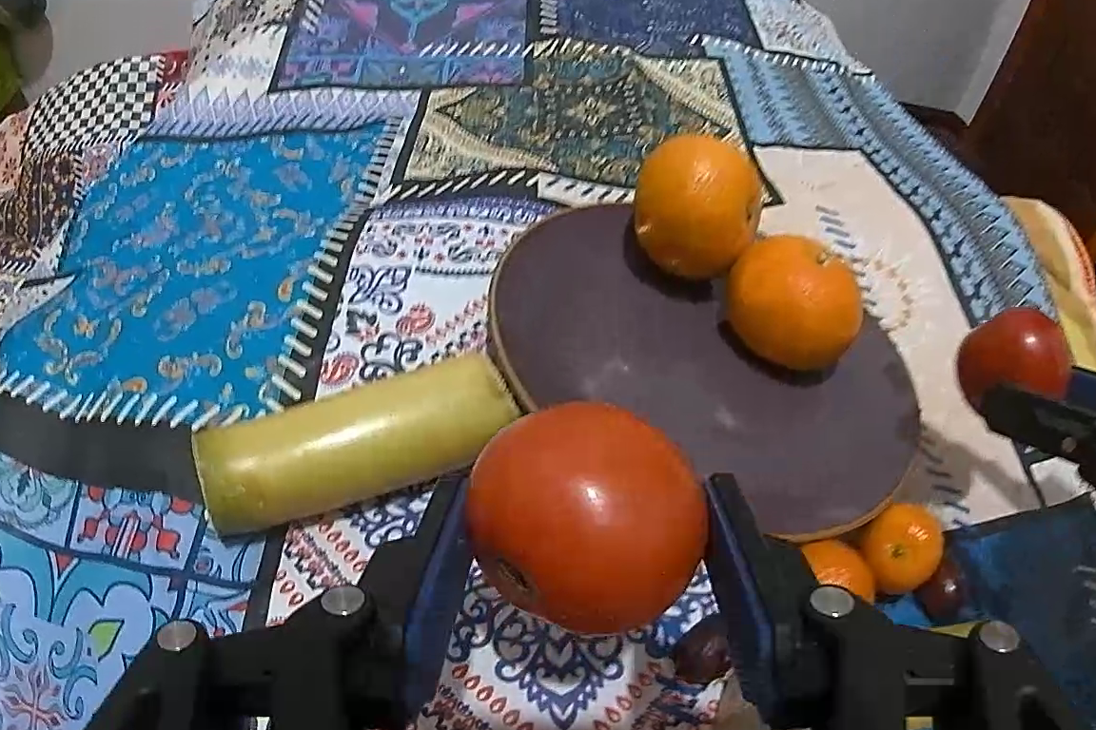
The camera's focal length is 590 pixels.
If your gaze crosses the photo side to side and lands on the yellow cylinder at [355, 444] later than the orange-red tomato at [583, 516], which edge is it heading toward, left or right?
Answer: left
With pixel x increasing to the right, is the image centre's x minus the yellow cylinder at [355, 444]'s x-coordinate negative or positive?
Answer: positive
